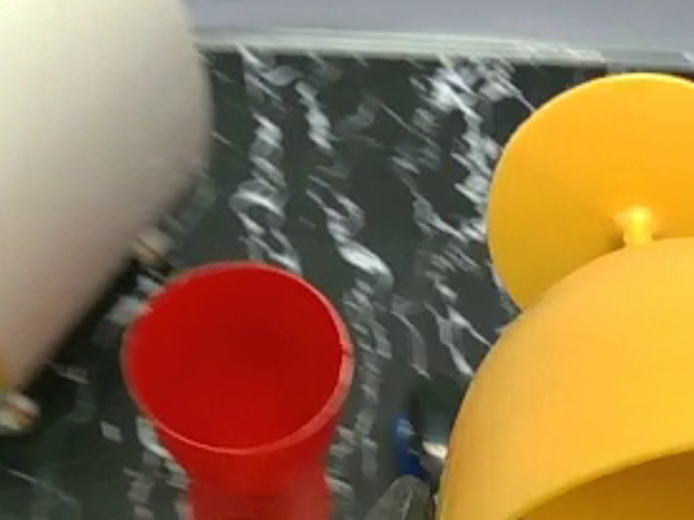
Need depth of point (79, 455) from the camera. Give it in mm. It's about 540 mm away.
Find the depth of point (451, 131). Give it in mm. 681 mm.
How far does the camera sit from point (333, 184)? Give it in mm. Point (333, 184) sits about 651 mm away.
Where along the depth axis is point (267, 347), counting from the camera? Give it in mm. I'd say 436 mm.
